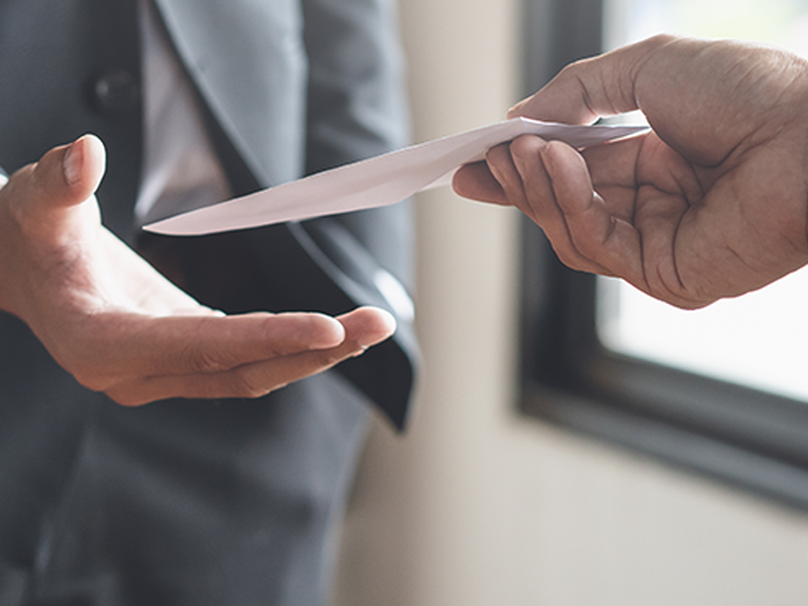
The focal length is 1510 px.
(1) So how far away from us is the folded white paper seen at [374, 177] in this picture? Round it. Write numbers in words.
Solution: Fifty-six centimetres
